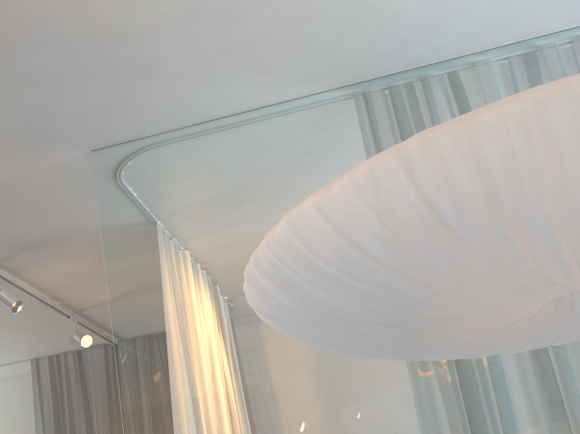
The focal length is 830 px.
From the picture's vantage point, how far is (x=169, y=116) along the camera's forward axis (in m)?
3.41

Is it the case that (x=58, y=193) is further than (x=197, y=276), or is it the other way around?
(x=58, y=193)

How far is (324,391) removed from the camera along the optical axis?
3.03 meters

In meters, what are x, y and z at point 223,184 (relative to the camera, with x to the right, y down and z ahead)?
(-0.27, -0.13, 3.39)

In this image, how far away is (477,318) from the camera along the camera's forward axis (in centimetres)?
176

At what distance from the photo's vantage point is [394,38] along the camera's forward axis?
3.21 metres

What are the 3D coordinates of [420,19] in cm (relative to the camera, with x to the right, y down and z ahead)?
(47, -71, 313)

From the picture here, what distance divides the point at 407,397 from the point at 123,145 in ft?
5.17

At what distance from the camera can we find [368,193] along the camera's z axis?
4.61 feet

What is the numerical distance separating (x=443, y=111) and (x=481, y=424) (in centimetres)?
122

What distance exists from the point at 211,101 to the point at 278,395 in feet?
3.93

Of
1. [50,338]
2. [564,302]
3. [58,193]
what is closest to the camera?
[564,302]

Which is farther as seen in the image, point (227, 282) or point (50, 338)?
point (50, 338)

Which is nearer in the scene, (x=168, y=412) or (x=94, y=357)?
(x=168, y=412)

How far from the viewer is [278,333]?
10.3 ft

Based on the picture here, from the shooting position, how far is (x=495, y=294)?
161cm

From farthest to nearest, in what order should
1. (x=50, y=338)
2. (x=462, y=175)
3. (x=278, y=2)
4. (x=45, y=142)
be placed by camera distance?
(x=50, y=338) > (x=45, y=142) > (x=278, y=2) > (x=462, y=175)

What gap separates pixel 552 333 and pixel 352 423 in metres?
1.11

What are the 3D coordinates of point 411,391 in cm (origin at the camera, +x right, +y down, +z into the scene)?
(43, 63, 298)

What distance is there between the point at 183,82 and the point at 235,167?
0.42 m

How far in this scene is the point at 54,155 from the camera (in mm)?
3519

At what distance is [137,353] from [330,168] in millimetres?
1054

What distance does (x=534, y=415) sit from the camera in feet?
9.50
